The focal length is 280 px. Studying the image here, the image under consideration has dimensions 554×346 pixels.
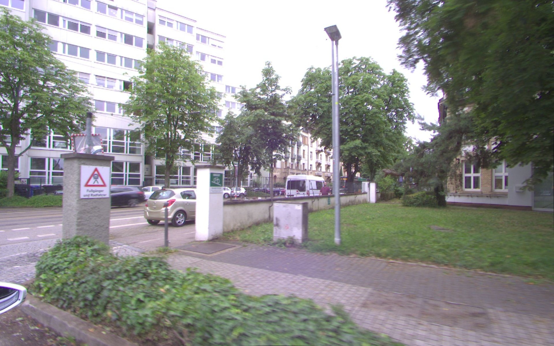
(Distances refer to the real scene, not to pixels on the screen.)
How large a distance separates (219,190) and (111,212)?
2847 mm

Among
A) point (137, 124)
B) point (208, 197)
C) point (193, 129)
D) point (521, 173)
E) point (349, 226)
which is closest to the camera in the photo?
point (208, 197)

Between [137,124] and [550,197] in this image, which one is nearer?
[550,197]

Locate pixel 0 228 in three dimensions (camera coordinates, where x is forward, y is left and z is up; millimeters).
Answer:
(9699, 9487, -1666)

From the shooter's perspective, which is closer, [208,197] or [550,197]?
[208,197]

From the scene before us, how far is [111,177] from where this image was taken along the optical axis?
16.5 feet

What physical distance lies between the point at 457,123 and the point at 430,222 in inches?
288

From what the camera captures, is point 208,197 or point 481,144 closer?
point 208,197

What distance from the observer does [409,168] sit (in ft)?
57.2

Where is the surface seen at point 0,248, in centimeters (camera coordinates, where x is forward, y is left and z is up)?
(725, 708, -172)

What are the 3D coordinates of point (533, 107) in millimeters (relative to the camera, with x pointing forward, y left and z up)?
(7600, -6872, 1833)

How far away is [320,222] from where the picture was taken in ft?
32.9

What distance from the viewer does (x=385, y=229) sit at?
8.46 m

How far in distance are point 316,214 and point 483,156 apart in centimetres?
1204

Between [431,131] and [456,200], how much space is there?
234 inches

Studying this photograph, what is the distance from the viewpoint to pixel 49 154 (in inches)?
1194

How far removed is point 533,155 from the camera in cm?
750

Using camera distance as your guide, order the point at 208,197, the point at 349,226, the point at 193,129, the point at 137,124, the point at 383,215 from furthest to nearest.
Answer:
1. the point at 137,124
2. the point at 193,129
3. the point at 383,215
4. the point at 349,226
5. the point at 208,197

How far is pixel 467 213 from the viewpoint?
45.6 feet

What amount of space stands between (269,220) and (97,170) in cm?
591

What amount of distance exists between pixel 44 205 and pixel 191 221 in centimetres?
1387

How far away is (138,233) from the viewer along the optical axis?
9019mm

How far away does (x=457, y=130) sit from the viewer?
1502cm
